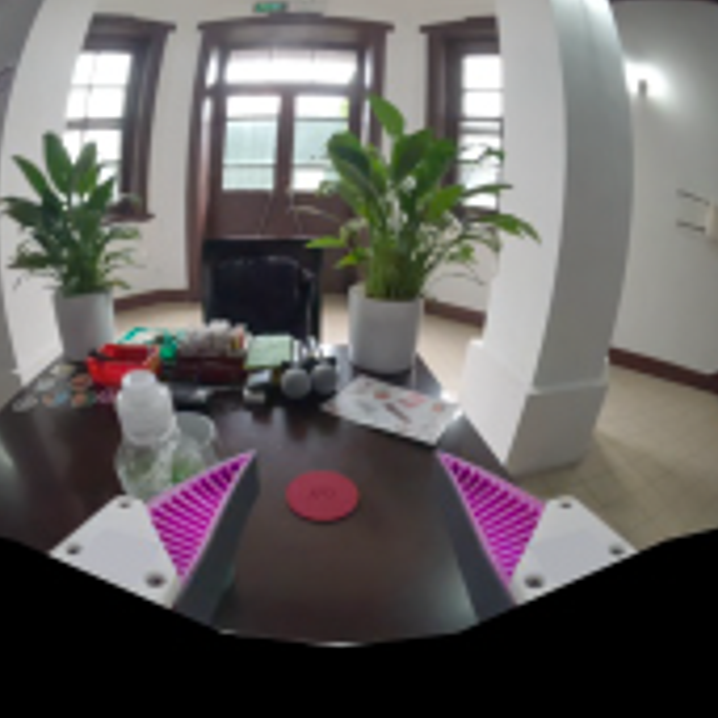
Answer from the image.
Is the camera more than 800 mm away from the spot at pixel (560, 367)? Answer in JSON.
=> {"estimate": true}
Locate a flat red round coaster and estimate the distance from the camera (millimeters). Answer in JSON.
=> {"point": [321, 497], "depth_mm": 437}
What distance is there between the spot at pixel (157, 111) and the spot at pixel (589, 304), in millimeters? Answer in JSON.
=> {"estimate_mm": 3720}
